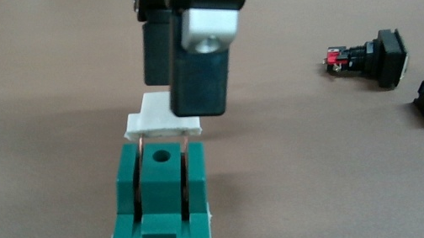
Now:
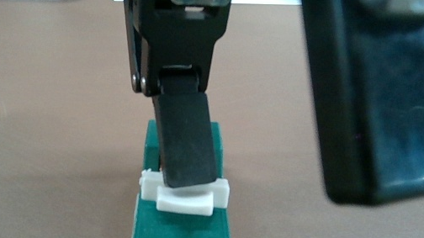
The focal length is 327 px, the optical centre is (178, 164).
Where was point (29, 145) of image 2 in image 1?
[4, 165]
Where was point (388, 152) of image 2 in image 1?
moved
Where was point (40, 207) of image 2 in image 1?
out of view
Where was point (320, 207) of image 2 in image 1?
[322, 225]
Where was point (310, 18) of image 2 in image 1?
moved
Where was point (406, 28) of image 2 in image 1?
moved
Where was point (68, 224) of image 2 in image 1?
out of view
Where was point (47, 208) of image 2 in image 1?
out of view
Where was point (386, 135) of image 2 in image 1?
moved
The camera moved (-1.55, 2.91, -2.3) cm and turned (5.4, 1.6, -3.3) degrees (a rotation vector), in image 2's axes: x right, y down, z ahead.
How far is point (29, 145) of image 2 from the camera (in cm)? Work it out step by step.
Same point in image 1: (4, 165)
Lens distortion: small
Without the rotation = (4, 165) rotated by (-5.4, -1.6, 3.3) degrees = (-9, 186)
Shift in y = 186 - 145 = 41 px
Pixels from centre = 186 - 164 = 22 px
Depth = (focal length × move down - pixels from centre × move ahead) / shift = (327 × 2.91 - 22 × (-2.3)) / 41 = (951.57 - (-50.6)) / 41 = 1002.17 / 41 = 24.4 cm
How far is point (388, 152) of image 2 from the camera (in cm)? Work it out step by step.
Same point in image 1: it moved, so can't triangulate
Estimated depth ≈ 6.4 cm
